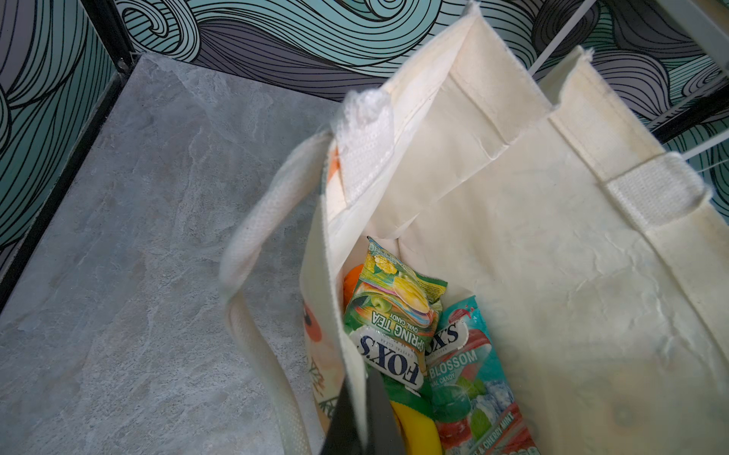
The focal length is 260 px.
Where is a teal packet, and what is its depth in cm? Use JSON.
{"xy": [479, 421], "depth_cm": 24.7}
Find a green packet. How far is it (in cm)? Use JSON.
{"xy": [393, 311], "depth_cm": 27.6}
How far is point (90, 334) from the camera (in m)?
0.27
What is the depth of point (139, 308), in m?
0.30
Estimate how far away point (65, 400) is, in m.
0.25
